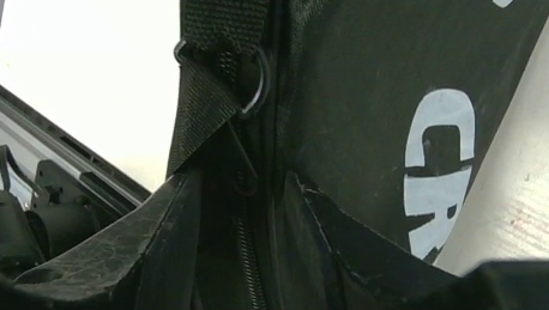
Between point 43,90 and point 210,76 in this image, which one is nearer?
point 210,76

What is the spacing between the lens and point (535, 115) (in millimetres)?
282

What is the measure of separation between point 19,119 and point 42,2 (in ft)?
0.44

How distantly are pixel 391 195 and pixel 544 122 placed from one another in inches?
5.28

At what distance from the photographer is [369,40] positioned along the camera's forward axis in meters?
0.14

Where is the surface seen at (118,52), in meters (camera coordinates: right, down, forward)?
(-0.145, -0.096, 0.471)

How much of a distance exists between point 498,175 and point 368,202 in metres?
0.14

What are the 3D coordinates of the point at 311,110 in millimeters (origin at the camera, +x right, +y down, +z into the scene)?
(10, -12, 139)

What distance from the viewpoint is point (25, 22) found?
557mm

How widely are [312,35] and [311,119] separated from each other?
0.081 ft

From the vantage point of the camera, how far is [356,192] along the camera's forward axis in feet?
0.58

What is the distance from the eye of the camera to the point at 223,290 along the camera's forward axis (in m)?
0.15

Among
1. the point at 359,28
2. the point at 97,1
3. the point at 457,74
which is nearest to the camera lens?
the point at 359,28

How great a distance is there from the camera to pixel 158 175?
45.0cm

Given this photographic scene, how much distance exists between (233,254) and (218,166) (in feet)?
0.09

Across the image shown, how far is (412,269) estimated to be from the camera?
80 mm

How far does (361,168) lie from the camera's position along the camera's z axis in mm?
172

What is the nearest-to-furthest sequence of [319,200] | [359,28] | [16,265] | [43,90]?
[319,200] < [359,28] < [16,265] < [43,90]

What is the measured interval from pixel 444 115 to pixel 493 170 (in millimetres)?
116

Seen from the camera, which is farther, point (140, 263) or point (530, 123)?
point (530, 123)

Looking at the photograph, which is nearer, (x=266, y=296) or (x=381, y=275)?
(x=381, y=275)

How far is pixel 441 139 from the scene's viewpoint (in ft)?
0.68

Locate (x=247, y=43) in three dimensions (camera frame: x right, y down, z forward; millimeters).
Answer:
(-6, -26, 122)
